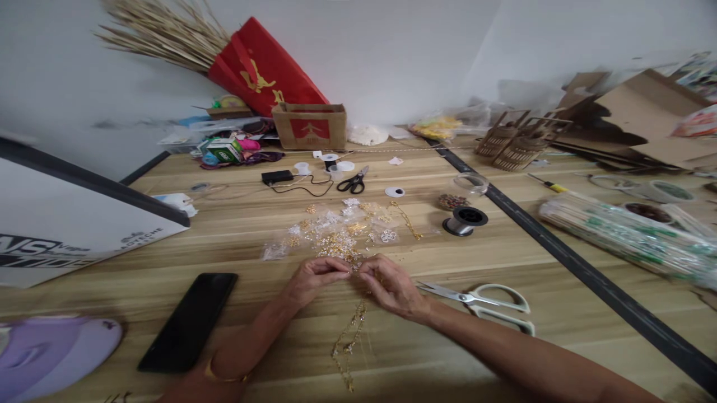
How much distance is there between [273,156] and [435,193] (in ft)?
2.072

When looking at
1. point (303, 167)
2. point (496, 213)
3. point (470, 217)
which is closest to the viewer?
point (470, 217)

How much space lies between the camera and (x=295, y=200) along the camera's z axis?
511mm

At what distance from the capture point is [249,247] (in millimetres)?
395

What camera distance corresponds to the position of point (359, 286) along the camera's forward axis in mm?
322

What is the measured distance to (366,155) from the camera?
0.694m

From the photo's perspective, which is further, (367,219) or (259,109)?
(259,109)

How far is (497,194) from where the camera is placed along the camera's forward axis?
50.1 cm

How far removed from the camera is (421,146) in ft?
2.452

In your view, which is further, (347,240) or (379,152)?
(379,152)

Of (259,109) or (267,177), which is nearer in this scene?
(267,177)

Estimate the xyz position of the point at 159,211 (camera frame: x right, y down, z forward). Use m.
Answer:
(-0.466, 0.022, 0.421)

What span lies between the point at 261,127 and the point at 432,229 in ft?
2.725

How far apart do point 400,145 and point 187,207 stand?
0.818 m

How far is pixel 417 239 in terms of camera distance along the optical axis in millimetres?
396

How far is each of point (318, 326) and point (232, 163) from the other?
0.733 m

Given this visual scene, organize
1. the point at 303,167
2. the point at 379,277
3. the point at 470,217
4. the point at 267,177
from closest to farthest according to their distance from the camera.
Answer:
the point at 379,277 < the point at 470,217 < the point at 267,177 < the point at 303,167

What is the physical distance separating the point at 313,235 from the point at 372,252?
0.475 ft

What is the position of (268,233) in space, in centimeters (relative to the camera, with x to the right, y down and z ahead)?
(-20.1, 9.2, 42.2)

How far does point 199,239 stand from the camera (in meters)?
0.421

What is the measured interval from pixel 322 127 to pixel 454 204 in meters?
0.559

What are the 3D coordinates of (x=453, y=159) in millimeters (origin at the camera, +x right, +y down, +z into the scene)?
(383, -226, 654)

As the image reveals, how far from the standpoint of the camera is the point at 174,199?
506 mm
